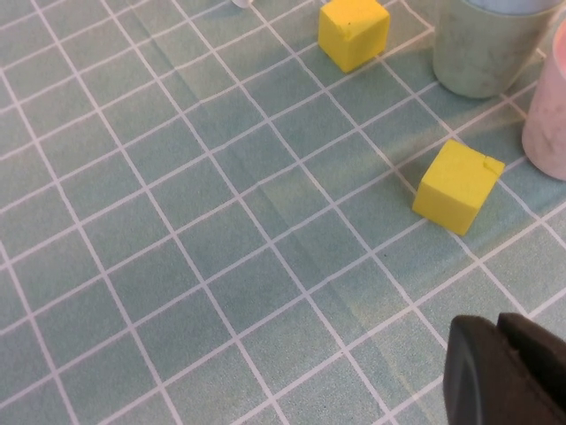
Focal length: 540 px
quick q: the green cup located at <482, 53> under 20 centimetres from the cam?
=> nope
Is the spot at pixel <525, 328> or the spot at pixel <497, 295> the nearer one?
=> spot at pixel <525, 328>
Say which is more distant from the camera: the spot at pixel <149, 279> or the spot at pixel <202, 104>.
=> spot at pixel <202, 104>
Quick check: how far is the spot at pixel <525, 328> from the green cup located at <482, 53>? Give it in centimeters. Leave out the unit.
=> 25.9
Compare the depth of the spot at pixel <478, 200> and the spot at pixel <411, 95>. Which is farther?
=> spot at pixel <411, 95>
